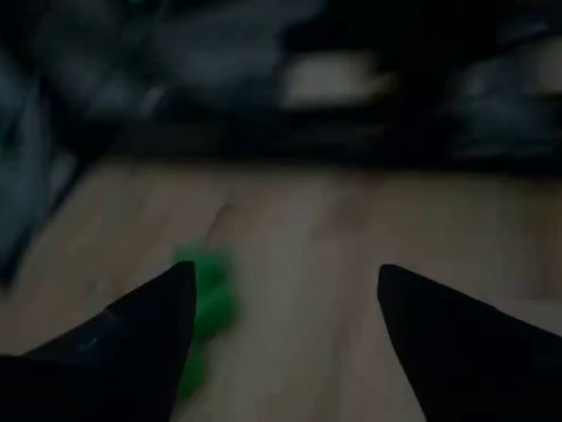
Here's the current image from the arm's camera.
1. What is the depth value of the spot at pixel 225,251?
321 mm
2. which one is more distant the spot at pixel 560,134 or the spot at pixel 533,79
the spot at pixel 533,79
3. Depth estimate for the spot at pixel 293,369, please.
244 mm
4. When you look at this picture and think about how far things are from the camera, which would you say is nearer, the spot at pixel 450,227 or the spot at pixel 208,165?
the spot at pixel 450,227
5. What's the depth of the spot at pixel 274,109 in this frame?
407 mm
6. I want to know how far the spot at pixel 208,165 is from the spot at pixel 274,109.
92 mm
